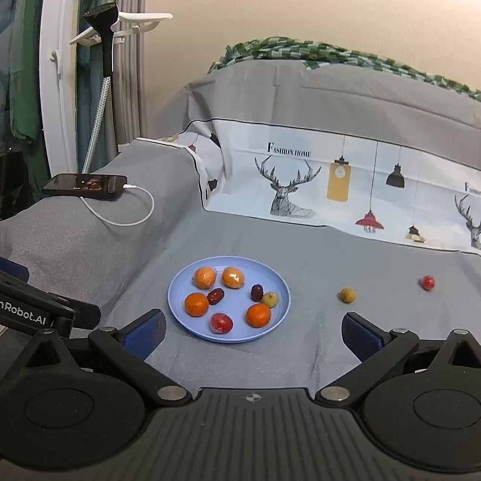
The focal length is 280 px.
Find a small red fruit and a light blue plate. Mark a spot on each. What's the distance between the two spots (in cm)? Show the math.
Small red fruit: pixel (220, 323), depth ~ 38.9 cm
Light blue plate: pixel (235, 303), depth ~ 45.3 cm
Offset across the image ~ 2.4 cm
Depth offset = 45.3 - 38.9 = 6.4 cm
Straight-line distance = sqrt(offset across the image**2 + depth offset**2) = sqrt(2.4**2 + 6.4**2) = 6.8 cm
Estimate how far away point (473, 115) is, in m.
0.575
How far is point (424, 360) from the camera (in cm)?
7.6
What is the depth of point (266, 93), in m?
0.738
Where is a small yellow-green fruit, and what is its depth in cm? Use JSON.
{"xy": [348, 294], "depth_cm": 47.0}
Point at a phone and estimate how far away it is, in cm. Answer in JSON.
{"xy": [95, 186], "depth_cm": 42.2}
